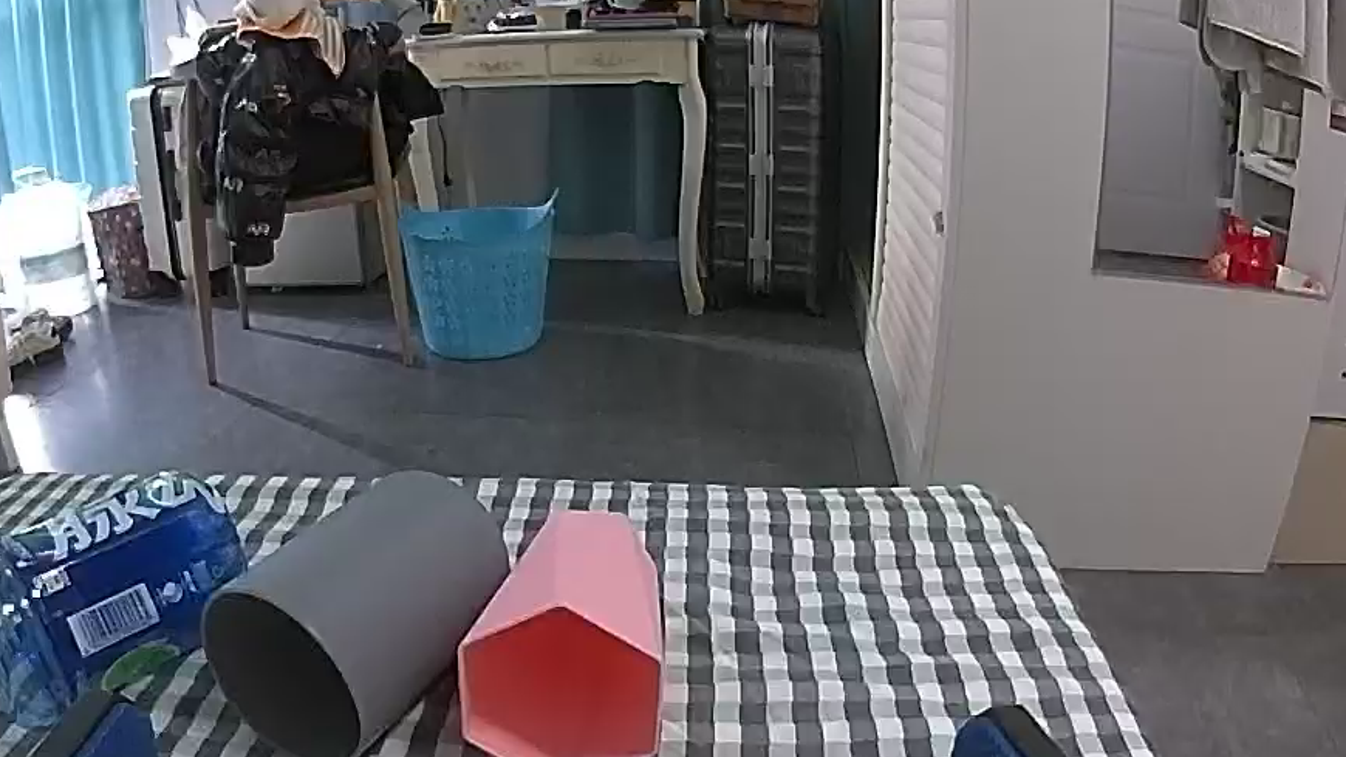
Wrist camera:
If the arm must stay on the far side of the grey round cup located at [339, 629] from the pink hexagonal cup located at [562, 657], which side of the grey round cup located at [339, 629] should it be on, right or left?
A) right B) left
B

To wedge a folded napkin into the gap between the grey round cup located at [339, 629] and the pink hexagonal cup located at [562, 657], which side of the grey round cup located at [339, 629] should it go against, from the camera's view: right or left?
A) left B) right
B

